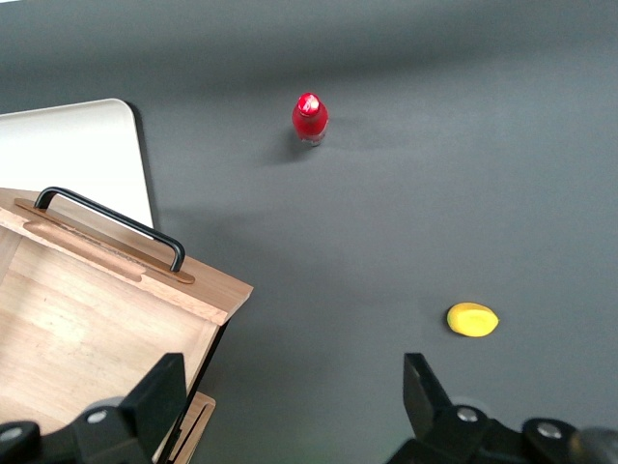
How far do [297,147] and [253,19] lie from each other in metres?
0.227

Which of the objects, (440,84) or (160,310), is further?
(440,84)

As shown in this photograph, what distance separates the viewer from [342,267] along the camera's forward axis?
26.10 inches

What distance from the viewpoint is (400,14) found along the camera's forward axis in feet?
2.051

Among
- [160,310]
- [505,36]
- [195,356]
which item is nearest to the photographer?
[195,356]

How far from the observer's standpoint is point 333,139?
0.643 metres

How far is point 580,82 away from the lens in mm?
634

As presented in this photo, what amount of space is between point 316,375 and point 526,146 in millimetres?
554

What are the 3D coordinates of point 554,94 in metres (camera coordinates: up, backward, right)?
(0.239, -0.637, 0.417)

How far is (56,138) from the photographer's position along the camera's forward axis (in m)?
0.637

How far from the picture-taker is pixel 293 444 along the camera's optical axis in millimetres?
693

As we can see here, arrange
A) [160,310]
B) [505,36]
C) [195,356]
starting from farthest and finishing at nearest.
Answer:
[505,36] → [160,310] → [195,356]

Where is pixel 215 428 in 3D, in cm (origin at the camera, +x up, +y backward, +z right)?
(-36.6, -68.9, -18.2)

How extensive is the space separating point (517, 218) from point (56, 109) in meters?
0.824

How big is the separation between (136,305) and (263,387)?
320 mm

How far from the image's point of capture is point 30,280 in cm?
46.1

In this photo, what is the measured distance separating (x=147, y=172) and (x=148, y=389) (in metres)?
0.604

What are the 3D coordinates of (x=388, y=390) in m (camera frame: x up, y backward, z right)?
(-0.291, -0.684, 0.139)

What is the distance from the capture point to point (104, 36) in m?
0.627

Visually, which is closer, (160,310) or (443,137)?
(160,310)

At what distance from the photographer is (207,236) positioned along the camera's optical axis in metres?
0.654

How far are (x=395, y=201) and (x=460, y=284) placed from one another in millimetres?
191

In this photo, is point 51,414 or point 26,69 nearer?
point 51,414
